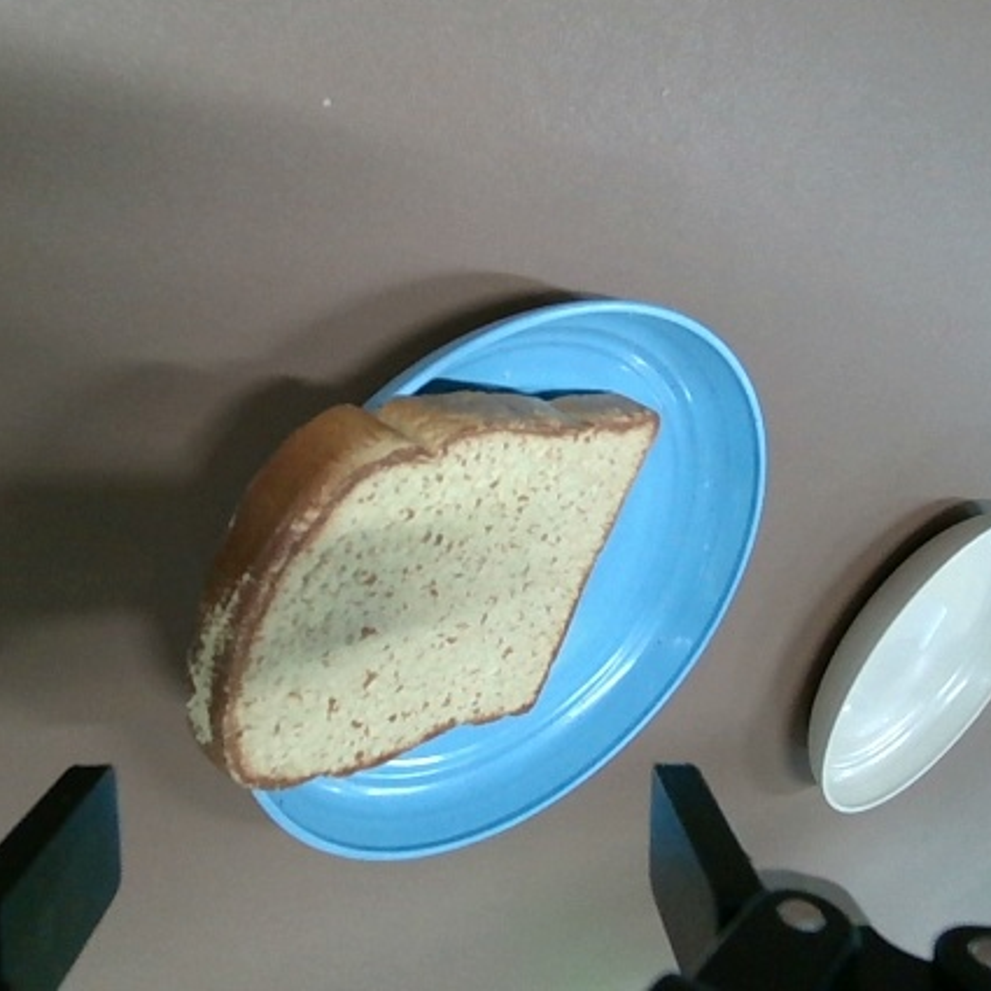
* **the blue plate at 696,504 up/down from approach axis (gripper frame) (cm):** 2.4 up
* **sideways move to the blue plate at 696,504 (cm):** 10.2 right
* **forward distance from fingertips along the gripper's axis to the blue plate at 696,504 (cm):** 17.0
